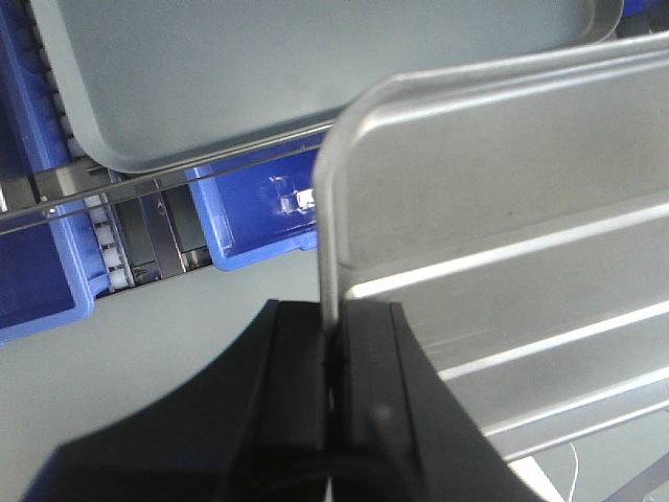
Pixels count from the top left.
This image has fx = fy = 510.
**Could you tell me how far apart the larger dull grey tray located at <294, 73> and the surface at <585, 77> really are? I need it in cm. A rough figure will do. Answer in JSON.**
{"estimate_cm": 21}

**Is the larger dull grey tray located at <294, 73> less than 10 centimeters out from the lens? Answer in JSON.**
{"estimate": false}

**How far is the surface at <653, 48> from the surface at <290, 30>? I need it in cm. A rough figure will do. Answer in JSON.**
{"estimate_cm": 22}

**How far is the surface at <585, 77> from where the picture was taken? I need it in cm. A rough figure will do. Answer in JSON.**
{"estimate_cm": 15}

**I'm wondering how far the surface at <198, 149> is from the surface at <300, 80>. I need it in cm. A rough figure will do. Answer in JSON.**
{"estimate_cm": 8}

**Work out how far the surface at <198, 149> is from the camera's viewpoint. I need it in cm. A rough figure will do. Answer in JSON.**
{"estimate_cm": 33}

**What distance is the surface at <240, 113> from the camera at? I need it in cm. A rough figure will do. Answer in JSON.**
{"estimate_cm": 33}

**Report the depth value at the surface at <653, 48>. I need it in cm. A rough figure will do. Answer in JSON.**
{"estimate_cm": 15}

